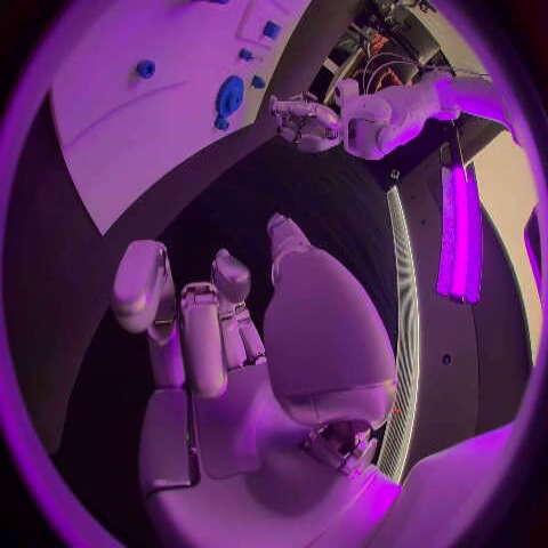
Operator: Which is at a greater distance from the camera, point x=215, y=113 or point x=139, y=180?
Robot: Point x=215, y=113.
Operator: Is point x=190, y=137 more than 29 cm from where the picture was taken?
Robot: No.
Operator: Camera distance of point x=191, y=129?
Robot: 17.8 cm.
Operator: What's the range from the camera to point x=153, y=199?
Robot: 19.9 cm.
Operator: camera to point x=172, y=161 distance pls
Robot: 18.8 cm.
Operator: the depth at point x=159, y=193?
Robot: 20.5 cm.
